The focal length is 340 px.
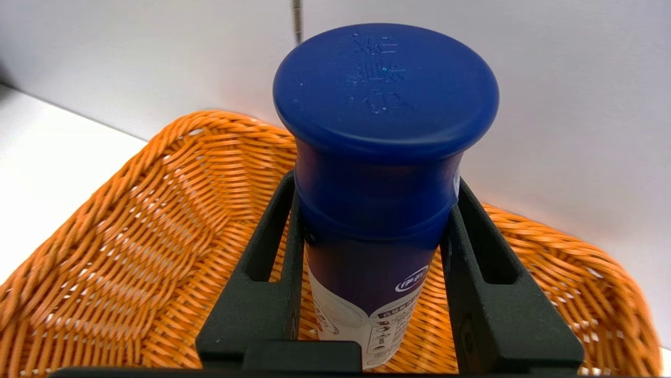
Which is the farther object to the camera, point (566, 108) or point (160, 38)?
point (160, 38)

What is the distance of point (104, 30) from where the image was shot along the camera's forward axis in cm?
22.5

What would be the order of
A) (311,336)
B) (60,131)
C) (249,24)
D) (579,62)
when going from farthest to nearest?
(60,131) → (311,336) → (249,24) → (579,62)

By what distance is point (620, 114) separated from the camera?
0.468ft

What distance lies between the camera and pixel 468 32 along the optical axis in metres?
0.142

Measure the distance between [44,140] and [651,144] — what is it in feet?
1.518

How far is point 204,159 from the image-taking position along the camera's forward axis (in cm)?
23.9

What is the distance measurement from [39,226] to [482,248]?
0.341 metres

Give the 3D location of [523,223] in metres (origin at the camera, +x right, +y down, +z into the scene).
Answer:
(0.110, 0.019, 0.201)

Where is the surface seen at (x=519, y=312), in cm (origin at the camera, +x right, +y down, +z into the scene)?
(3.5, 2.4, 6.6)

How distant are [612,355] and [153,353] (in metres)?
0.258

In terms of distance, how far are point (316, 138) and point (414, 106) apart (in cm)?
2.1

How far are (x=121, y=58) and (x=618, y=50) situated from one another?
0.287 metres

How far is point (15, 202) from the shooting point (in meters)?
0.287

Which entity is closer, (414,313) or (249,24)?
(249,24)

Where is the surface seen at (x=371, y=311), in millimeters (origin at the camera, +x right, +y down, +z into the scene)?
(11, 39, 111)

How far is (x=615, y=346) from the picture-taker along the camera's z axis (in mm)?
171

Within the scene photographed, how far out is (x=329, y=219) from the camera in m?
0.086

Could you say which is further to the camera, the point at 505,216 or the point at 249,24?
the point at 505,216

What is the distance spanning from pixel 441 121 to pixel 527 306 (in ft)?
0.133

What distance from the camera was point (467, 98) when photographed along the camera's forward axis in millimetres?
71

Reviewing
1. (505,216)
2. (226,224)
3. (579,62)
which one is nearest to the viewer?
(579,62)

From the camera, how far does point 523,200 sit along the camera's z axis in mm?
200
